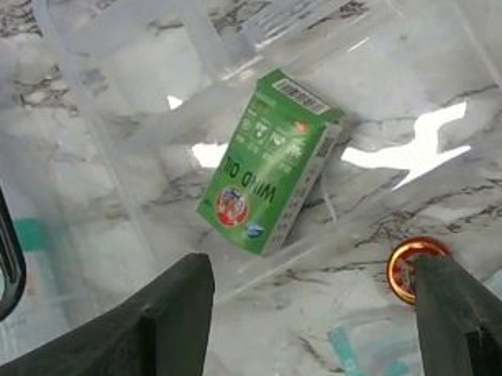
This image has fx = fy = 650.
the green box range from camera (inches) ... 9
